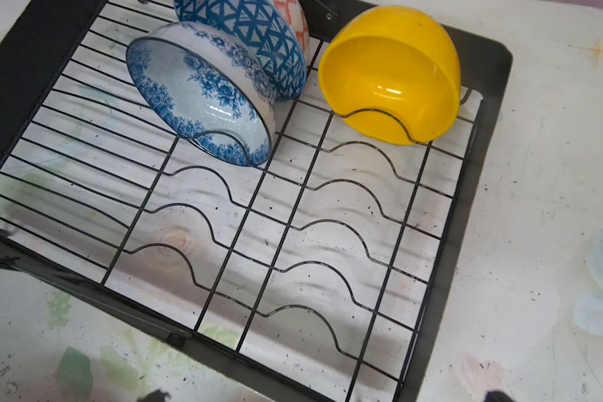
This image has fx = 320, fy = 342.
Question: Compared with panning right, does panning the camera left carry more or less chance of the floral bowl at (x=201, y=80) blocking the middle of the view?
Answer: More.

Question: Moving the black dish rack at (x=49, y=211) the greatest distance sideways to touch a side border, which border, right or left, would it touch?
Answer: Right.

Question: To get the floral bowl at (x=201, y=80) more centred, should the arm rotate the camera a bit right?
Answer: No.

